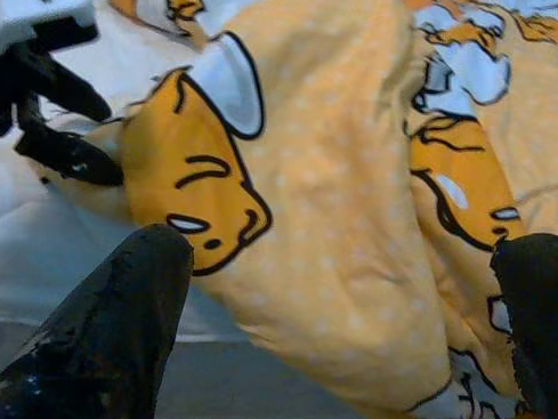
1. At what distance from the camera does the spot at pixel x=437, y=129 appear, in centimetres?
about 39.8 cm
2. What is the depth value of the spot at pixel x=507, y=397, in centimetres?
about 41.4 cm
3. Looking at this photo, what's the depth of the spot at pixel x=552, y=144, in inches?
about 17.2 in
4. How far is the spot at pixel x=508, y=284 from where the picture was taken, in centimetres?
about 9.3 cm
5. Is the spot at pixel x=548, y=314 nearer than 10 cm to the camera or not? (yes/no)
yes
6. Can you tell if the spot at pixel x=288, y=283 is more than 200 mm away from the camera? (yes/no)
yes
